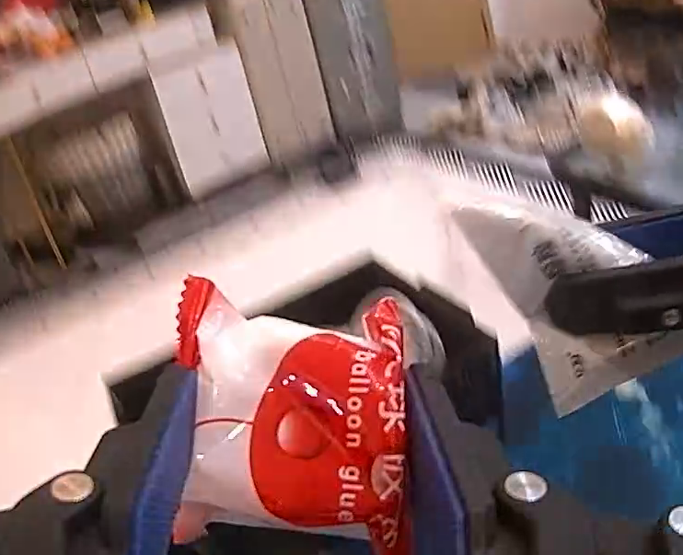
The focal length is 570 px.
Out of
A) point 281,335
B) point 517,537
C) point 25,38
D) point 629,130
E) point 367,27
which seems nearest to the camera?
point 517,537

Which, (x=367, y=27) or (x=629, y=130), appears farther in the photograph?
(x=367, y=27)

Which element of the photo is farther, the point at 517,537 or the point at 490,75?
the point at 490,75

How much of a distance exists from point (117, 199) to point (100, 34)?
0.678 m

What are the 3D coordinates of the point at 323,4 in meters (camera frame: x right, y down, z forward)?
(-0.062, -1.135, 2.167)

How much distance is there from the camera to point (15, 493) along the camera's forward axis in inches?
14.24

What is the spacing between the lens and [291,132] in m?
2.370

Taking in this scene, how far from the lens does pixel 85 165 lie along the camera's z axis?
2.039 meters

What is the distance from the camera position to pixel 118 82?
189.6cm

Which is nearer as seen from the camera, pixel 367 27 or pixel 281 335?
pixel 281 335

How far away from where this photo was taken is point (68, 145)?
1.981m

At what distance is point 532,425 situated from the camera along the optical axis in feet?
1.146

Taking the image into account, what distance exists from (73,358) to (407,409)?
0.468m

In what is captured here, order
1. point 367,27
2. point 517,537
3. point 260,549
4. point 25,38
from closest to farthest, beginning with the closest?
1. point 517,537
2. point 260,549
3. point 25,38
4. point 367,27

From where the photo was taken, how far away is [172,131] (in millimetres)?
2094

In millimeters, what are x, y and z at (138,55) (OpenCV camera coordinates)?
(-750, -820, 1894)

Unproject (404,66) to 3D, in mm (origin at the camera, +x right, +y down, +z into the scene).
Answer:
(375, -1200, 3081)

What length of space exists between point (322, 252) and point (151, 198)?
1847mm

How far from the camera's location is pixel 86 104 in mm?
1958

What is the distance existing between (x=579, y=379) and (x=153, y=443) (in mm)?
136

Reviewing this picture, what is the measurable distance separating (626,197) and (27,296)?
6.966 feet

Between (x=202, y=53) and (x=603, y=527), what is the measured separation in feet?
7.291

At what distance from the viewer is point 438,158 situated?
2342 millimetres
